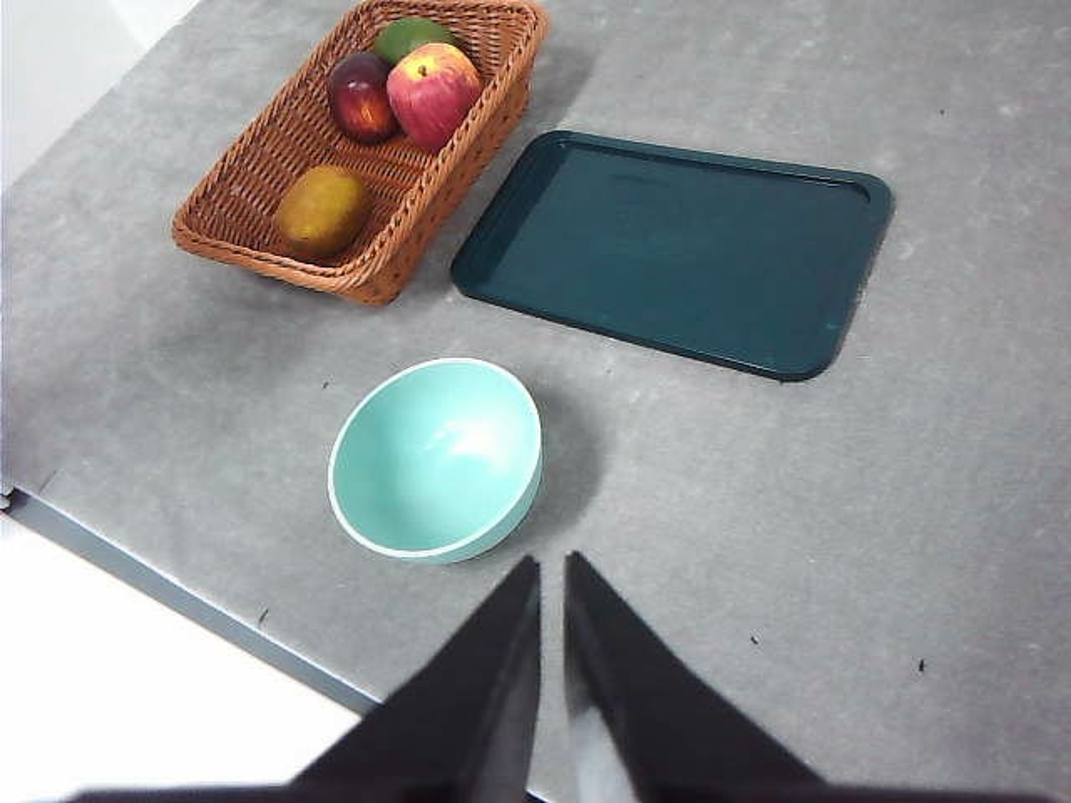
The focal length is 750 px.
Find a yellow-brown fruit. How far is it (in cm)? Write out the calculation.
Position in the image: (325, 209)
Edges: (288, 246), (359, 175)
Size in the image = √((359 − 288)² + (246 − 175)²) = 100 px
Real size ≈ 7.3 cm
Depth = focal length × real size / size in the image = 750 × 7.3 / 100 = 54.8 cm
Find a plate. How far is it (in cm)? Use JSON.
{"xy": [678, 250], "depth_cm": 50.4}
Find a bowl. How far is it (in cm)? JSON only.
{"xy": [437, 457], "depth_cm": 46.4}
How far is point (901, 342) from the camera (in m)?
0.434
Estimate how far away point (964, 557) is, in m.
0.365
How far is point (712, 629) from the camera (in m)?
0.375
